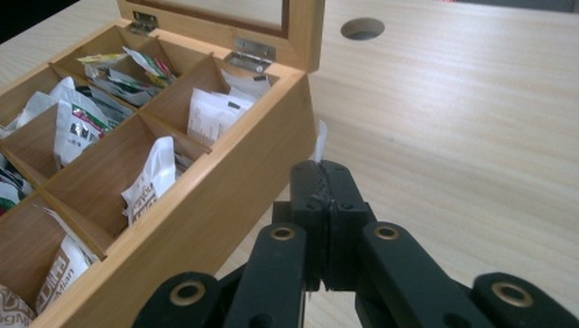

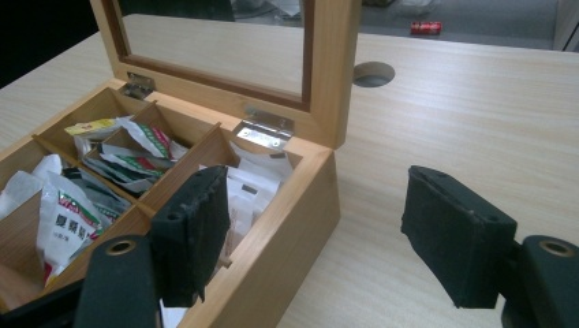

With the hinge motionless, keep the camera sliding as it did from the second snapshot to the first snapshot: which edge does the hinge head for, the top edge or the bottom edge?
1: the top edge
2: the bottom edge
1
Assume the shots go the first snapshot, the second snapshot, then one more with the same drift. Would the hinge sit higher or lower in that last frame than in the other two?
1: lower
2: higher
1
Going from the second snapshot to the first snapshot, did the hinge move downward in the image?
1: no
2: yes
1
